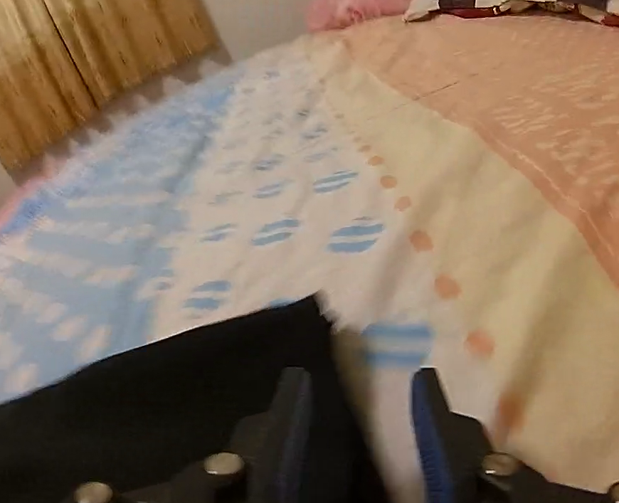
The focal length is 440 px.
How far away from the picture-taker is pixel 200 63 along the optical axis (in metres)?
2.17

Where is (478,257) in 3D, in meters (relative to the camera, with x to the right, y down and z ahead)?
(0.075, 0.002, 0.185)

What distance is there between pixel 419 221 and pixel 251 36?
2241 mm

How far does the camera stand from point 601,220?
168 mm

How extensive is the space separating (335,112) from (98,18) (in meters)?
2.15

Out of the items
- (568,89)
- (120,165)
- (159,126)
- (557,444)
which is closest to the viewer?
(557,444)

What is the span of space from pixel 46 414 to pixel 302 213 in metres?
0.20

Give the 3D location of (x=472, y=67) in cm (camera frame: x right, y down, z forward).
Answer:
(15.7, -18.3, 38.4)

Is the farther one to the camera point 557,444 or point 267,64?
point 267,64

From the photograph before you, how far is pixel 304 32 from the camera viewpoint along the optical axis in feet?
6.98

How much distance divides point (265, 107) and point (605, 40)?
1.415ft

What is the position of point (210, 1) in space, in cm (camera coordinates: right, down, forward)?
(-54.6, -130.4, 199.2)

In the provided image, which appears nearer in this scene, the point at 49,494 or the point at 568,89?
the point at 49,494

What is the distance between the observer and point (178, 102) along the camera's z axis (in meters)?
1.12

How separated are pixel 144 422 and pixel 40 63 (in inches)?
99.81

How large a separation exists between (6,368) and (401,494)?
336mm

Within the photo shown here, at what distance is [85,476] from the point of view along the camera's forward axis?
16.4 cm

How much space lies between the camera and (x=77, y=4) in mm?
1829

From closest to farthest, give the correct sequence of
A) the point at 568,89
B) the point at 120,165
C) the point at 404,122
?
the point at 568,89 < the point at 404,122 < the point at 120,165

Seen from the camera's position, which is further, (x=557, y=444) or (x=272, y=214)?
(x=272, y=214)

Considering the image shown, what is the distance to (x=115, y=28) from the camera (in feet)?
6.33

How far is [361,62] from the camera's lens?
0.58 metres

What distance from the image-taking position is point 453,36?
0.52 metres
